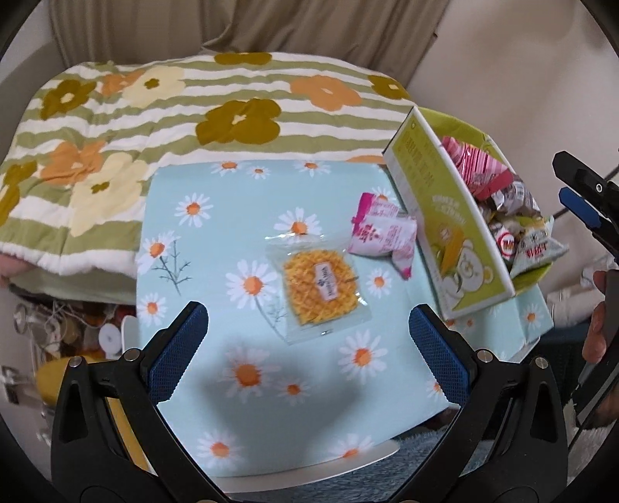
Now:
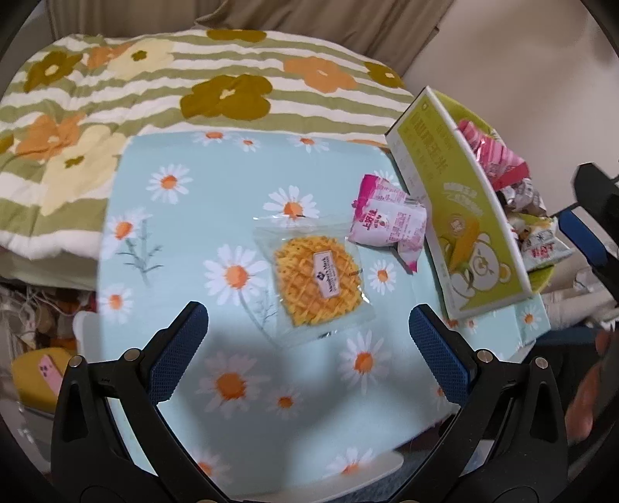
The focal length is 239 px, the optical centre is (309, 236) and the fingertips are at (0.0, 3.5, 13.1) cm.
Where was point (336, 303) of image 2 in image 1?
[335, 305]
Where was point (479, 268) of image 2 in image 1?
[465, 272]
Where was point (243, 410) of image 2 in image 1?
[257, 395]
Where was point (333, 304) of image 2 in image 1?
[332, 306]
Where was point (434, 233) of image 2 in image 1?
[426, 241]
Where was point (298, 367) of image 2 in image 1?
[304, 360]
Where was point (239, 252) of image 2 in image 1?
[254, 266]
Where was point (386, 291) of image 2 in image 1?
[382, 295]
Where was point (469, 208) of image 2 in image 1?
[454, 218]
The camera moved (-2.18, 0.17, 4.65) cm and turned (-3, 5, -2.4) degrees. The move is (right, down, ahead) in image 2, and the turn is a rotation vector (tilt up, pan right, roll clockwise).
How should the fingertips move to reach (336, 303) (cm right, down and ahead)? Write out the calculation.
Match in image 1: (335, 305)
Lens distortion: small
Corrected for the turn = (335, 305) rotated by (3, -5, 2.4) degrees = (311, 292)
Disparity in x = 311 - 336 = -25 px
Pixels from centre = 311 - 309 = 2 px
Depth = (focal length × move right - pixels from centre × move ahead) / disparity = (239 × (-2.18) - 2 × 4.65) / (-25) = (-521.02 - 9.3) / (-25) = -530.32 / (-25) = 21.2 cm
Right of the camera ≈ 2.4 cm
Down from the camera ≈ 6.1 cm
From the fingertips = (right, down, depth) - fingertips = (2.4, 6.1, 21.2) - (0.0, 3.5, 13.1) = (2.4, 2.6, 8.1) cm
Is that point where the fingertips would close? no
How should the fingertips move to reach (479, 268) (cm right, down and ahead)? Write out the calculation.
Match in image 1: (465, 272)
Lens distortion: too large to triangulate
Depth ≈ 21.6 cm
Right of the camera ≈ 18.9 cm
Down from the camera ≈ 3.6 cm
From the fingertips = (right, down, depth) - fingertips = (18.9, 3.6, 21.6) - (0.0, 3.5, 13.1) = (18.9, 0.1, 8.5) cm
Is that point where the fingertips would close? no
